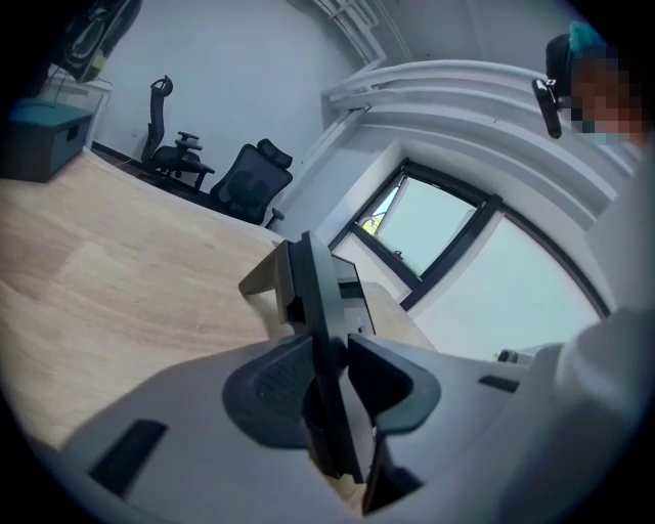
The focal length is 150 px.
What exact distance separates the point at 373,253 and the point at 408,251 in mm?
358

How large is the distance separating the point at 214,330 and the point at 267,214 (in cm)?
175.7

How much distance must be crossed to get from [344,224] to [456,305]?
1.124 meters

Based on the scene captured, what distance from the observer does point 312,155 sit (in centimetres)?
144.0

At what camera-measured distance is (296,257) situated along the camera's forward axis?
119 millimetres

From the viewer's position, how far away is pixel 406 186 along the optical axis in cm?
133.7

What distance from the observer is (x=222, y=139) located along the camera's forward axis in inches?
47.60

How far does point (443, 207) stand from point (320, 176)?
127.0 cm

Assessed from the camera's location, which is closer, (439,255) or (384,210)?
(439,255)

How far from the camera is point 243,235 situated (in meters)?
0.261

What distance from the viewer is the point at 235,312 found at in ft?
0.455

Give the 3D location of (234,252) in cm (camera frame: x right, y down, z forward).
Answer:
(-14.0, -1.3, 21.1)

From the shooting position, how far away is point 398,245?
55.39 inches

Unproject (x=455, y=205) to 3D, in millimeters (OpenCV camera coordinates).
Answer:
(1006, -439, 979)

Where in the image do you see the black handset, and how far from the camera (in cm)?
(313, 298), 10.4 cm

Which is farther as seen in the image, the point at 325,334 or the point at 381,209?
the point at 381,209

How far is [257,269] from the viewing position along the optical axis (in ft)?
0.476

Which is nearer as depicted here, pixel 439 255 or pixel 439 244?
pixel 439 255
